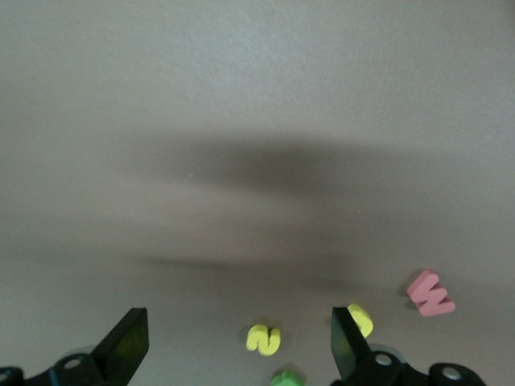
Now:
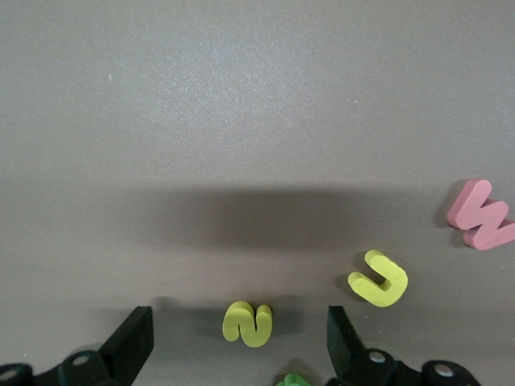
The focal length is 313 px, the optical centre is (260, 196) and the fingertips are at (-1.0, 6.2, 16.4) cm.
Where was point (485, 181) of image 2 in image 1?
[435, 275]
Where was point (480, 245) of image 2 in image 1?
[424, 313]
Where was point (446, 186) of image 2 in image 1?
[409, 272]
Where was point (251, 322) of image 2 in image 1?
[266, 339]
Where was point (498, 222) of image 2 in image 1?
[439, 300]
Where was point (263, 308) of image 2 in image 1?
[275, 331]
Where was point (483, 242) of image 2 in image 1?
[426, 311]
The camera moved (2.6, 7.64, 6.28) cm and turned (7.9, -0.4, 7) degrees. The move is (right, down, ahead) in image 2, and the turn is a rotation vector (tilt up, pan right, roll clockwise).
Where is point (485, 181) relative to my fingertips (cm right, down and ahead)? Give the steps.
In image 1: (435, 275)
Lens distortion: small
Without the rotation = (435, 275) rotated by (-7.9, 0.4, -7) degrees = (457, 300)
Parallax in y = 300 - 181 = 119 px
Pixels from centre = 300 - 196 = 104 px
Depth = (focal length * move down - pixels from centre * move ahead) / parallax = (313 * 7.64 - 104 * 6.28) / 119 = (2391.32 - 653.12) / 119 = 1738.2 / 119 = 14.6 cm
Right of the camera ~ 10.7 cm
Down from the camera ~ -0.7 cm
From the fingertips = (right, down, depth) - fingertips = (10.7, -0.7, 14.6) - (-1.0, 6.2, 16.4) = (11.7, -6.9, -1.8) cm
If I closed now, would that point be between the fingertips? no
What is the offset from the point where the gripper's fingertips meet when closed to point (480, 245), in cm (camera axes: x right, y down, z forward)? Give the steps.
In image 1: (424, 313)
Lens distortion: small
Without the rotation = (424, 313) rotated by (-7.9, 0.4, -7) degrees = (453, 343)
Parallax in y = 343 - 245 = 98 px
Pixels from centre = 343 - 196 = 147 px
Depth = (focal length * move down - pixels from centre * move ahead) / parallax = (313 * 7.64 - 147 * 6.28) / 98 = (2391.32 - 923.16) / 98 = 1468.16 / 98 = 15.0 cm
Right of the camera ~ 10.7 cm
Down from the camera ~ 2.4 cm
From the fingertips = (right, down, depth) - fingertips = (10.7, 2.4, 15.0) - (-1.0, 6.2, 16.4) = (11.7, -3.8, -1.4) cm
If I closed now, would that point be between the fingertips? no
